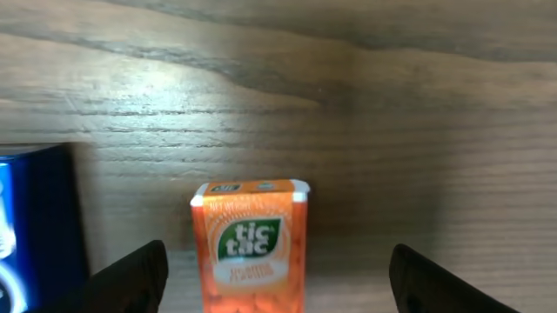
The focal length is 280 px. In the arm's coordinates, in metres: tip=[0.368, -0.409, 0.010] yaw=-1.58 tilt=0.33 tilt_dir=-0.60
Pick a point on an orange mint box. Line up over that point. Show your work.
Orange mint box: pixel (251, 253)
Where the gripper would land: (273, 261)
Error right in the picture ~ -0.007 m
Error up in the picture ~ 0.006 m
Picture right, in the arm's axes = (cos(yaw), sin(yaw)) = (cos(-1.58), sin(-1.58)) = (-0.009, -1.000)
Picture up, in the arm's axes = (-sin(yaw), cos(yaw)) = (1.000, -0.009)
Move = error right * picture right + error up * picture up = -0.007 * (-0.009, -1.000) + 0.006 * (1.000, -0.009) = (0.006, 0.007) m
Goal = tip + move = (0.368, -0.409) + (0.006, 0.007) = (0.374, -0.402) m
Distance to move = sqrt(0.006**2 + 0.007**2) = 0.009 m
Lined up to begin with (within 0.02 m)? 0.009 < 0.02, so yes
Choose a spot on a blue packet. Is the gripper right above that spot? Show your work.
Blue packet: pixel (35, 229)
Where the gripper would land: (273, 261)
Error right in the picture ~ -0.077 m
Error up in the picture ~ 0.013 m
Picture right, in the arm's axes = (cos(yaw), sin(yaw)) = (cos(-1.58), sin(-1.58)) = (-0.009, -1.000)
Picture up, in the arm's axes = (-sin(yaw), cos(yaw)) = (1.000, -0.009)
Move = error right * picture right + error up * picture up = -0.077 * (-0.009, -1.000) + 0.013 * (1.000, -0.009) = (0.014, 0.077) m
Goal = tip + move = (0.368, -0.409) + (0.014, 0.077) = (0.382, -0.332) m
Distance to move = sqrt(0.014**2 + 0.077**2) = 0.078 m
Lined up (within 0.02 m)? 0.078 >= 0.02, so no
